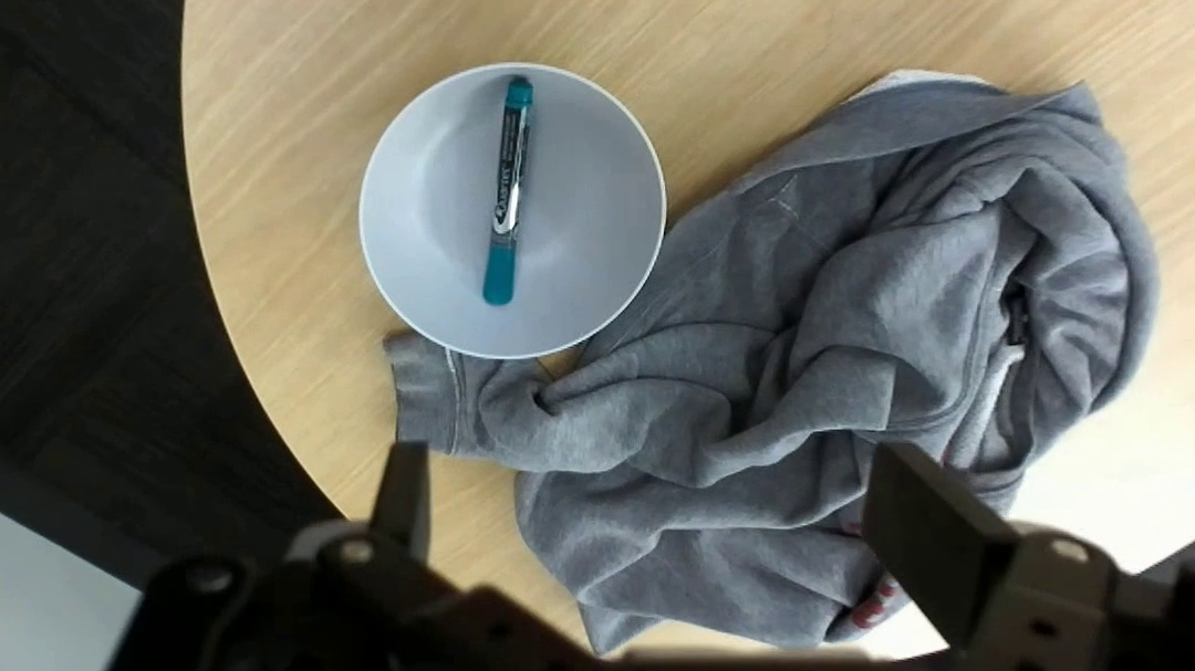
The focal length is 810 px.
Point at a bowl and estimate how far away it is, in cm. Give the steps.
Location: (598, 201)
Endpoints: (359, 211), (666, 211)
Size in pixels = 666 − 359 = 307 px
Real size ≈ 17.1 cm
Distance = focal length × real size / size in pixels = 810 × 17.1 / 307 = 45.1 cm
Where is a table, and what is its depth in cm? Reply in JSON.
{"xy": [277, 145], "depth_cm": 47.1}
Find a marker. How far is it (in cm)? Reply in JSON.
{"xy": [509, 195], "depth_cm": 48.5}
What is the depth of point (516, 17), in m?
0.451
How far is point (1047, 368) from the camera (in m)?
0.532
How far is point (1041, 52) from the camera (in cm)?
48.4
